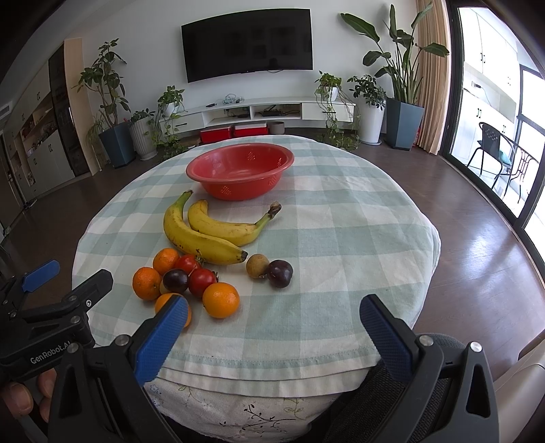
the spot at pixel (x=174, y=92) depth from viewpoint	165 centimeters
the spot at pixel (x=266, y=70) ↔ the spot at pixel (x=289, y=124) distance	70 centimeters
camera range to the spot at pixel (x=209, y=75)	166 centimeters
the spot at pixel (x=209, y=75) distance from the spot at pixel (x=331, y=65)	130 centimeters
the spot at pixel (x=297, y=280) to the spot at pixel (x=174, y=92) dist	238 centimeters
